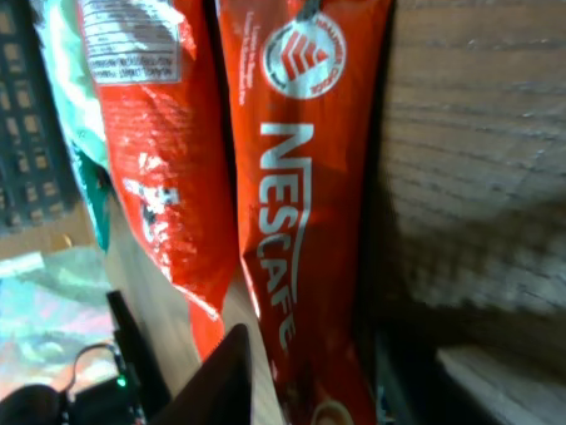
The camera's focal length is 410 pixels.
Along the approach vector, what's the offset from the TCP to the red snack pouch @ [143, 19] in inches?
2.3 inches.
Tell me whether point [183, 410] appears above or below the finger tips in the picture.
Below.
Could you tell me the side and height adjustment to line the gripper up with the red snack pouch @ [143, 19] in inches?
1.9 inches left, 2.8 inches up.
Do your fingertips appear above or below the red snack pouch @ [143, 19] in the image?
Below.
